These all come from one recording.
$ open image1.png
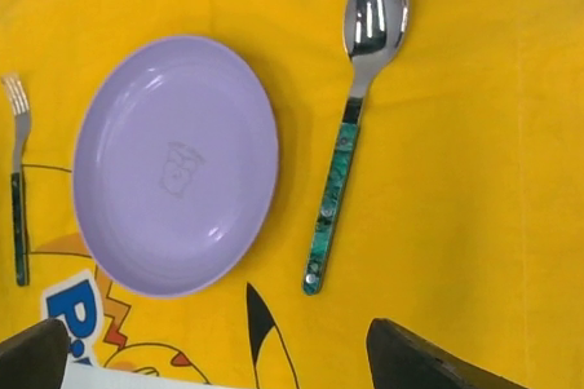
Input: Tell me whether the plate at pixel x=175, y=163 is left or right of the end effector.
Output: For the plate at pixel x=175, y=163, it's left.
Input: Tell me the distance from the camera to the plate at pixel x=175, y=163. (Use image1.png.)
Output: Somewhere near 16.0 inches.
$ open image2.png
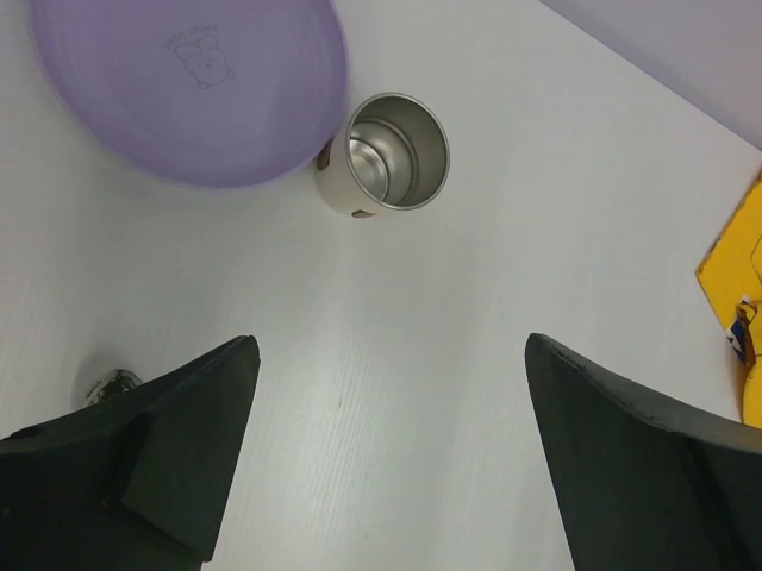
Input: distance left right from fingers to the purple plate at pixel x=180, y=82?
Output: 5.8 inches to the left.
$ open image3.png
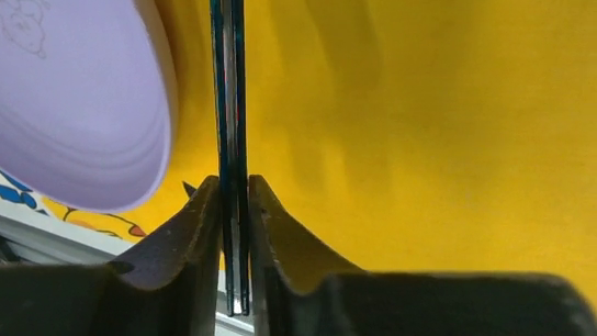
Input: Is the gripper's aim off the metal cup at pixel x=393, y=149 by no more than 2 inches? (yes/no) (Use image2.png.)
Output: No.
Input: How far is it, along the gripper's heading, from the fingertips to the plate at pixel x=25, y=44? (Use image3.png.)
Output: Looks like 3.3 inches.
